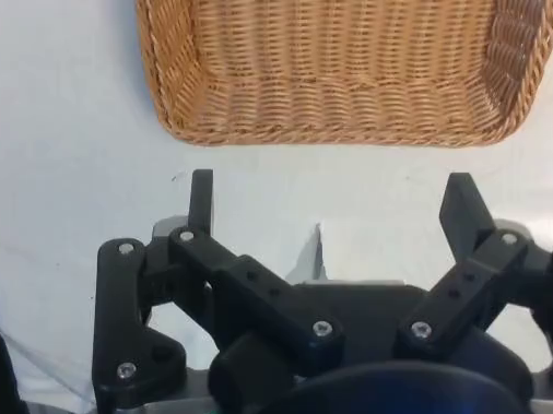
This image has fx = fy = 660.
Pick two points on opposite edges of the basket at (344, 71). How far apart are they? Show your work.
Physical size: about 30.1 cm
Edges: (145, 73), (542, 73)
Size in pixels = 542 - 145 = 397 px
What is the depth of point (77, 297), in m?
0.790
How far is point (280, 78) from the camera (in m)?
0.560
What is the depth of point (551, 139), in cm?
60.9
